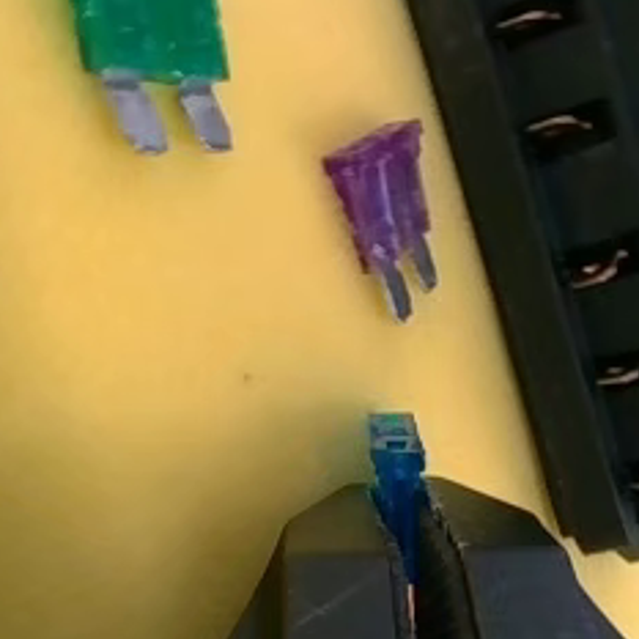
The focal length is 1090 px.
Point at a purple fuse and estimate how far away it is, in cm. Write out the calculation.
Position in the image: (377, 174)
Opposite edges: (371, 133), (387, 297)
Size in the image = sqrt((387 - 371)^2 + (297 - 133)^2) = 165 px
Physical size ≈ 1.9 cm
Distance = focal length * physical size / size in the image = 1090 * 1.9 / 165 = 12.6 cm
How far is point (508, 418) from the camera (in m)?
0.16
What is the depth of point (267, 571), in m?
0.09
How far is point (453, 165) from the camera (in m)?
0.16
